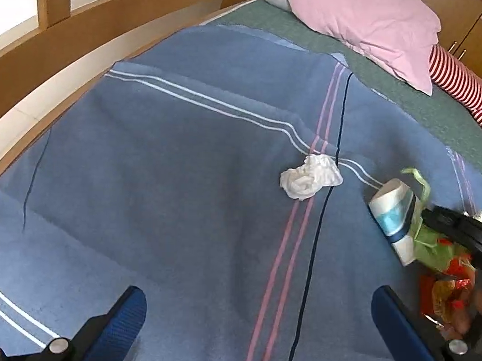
- Next: the crumpled white tissue or the striped plush, which is closer to the camera? Format: JSON
- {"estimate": "crumpled white tissue"}
- Tell me the distance from the viewpoint to the green bag. I need it in meters. Format: JSON
- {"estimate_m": 0.261}
- Identify whichever of the pink pillow and the blue striped blanket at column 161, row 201 lies farther from the camera. Format: JSON
- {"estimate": "pink pillow"}
- Work out how long the crumpled white tissue is. I need it in meters. Format: JSON
- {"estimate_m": 0.063}
